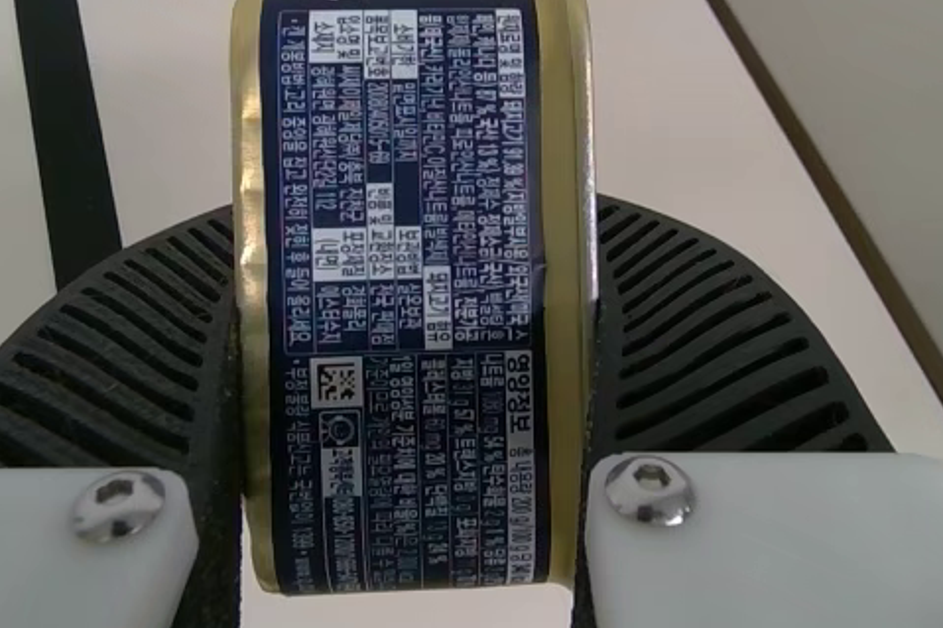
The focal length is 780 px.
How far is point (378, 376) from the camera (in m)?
0.093
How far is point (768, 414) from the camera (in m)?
0.078
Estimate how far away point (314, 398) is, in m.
0.092
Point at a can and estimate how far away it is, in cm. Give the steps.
Location: (416, 233)
Opposite edges: (236, 285), (594, 274)
Span in pixels = sqrt((594 - 236)^2 + (285 - 274)^2) = 358 px
Real span ≈ 4.3 cm
Distance = focal length * real span / span in pixels = 780 * 4.3 / 358 = 9.4 cm
